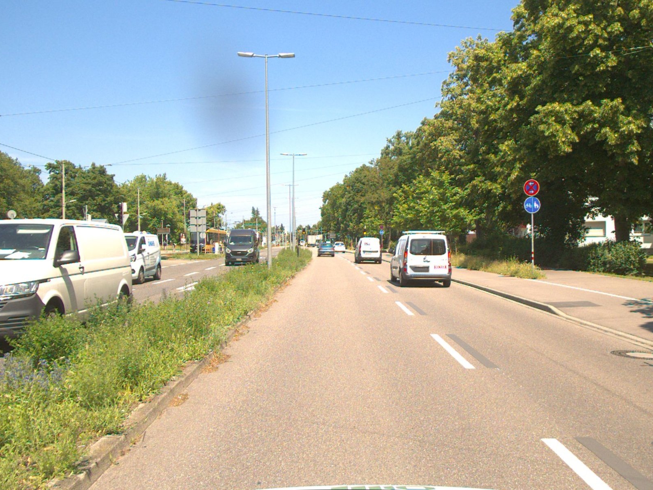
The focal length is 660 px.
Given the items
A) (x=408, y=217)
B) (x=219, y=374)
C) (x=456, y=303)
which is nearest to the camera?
(x=219, y=374)

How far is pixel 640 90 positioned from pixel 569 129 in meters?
4.28

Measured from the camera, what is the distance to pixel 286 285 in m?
22.7

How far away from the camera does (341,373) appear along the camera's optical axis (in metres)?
7.72

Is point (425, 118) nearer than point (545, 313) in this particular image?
No

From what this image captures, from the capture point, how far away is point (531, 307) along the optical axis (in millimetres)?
15666

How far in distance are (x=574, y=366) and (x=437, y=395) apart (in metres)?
2.68

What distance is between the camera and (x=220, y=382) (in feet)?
23.2

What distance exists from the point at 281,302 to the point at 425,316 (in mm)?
4105

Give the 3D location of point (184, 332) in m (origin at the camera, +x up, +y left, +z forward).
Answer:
(-1.06, 1.79, 8.42)

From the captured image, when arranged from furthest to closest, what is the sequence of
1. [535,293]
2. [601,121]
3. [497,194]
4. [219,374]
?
[497,194]
[601,121]
[535,293]
[219,374]

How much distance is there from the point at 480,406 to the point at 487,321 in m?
6.42

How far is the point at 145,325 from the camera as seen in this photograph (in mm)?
7736

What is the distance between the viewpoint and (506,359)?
863 cm

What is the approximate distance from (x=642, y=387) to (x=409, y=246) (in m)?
15.1

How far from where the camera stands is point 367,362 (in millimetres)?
8363

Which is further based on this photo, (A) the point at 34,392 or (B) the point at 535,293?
(B) the point at 535,293

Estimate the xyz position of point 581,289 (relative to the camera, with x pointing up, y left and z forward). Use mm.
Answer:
(-1214, -7314, 18677)

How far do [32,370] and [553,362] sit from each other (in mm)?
6090

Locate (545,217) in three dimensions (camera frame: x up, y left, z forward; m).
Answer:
(1.36, -11.32, 33.68)

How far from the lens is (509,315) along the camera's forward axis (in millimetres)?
13719

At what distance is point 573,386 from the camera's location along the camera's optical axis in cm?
700
